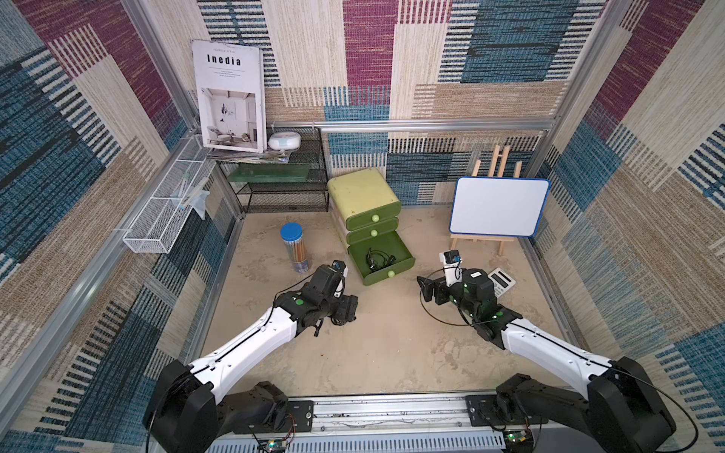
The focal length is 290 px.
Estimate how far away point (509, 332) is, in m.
0.585
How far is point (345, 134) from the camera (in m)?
1.011
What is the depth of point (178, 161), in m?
0.829
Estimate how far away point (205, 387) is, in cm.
41.1
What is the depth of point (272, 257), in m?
1.079
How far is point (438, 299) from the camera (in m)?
0.767
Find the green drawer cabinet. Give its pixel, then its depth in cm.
(366, 210), 91.9 cm
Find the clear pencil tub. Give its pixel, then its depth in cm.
(291, 233), 88.9 cm
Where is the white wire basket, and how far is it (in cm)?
(156, 226), 72.0 cm
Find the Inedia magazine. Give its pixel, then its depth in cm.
(229, 125), 82.3 cm
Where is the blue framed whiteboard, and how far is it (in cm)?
(481, 205), 98.0 cm
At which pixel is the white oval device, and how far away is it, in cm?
(282, 140), 88.8 cm
